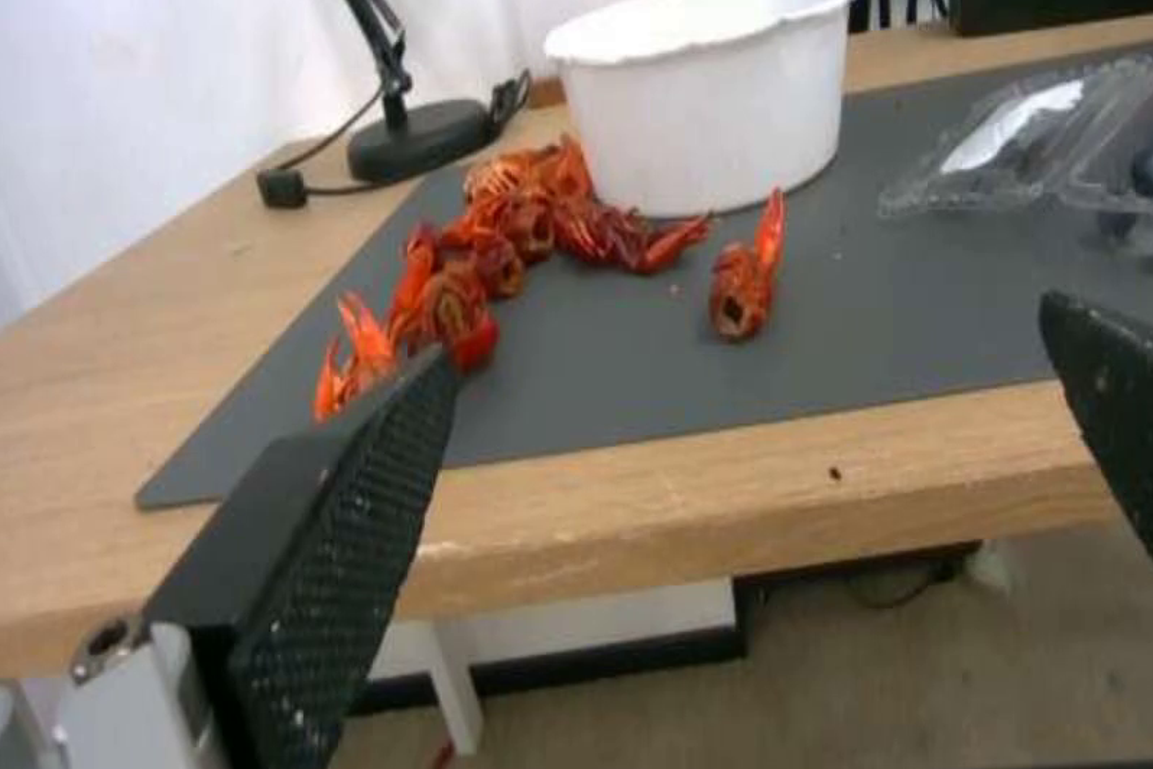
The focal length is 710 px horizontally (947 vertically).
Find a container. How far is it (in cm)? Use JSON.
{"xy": [707, 87], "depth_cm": 42.2}
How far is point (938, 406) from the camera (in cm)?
27.6
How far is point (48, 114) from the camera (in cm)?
86.6
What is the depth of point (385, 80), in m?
0.701
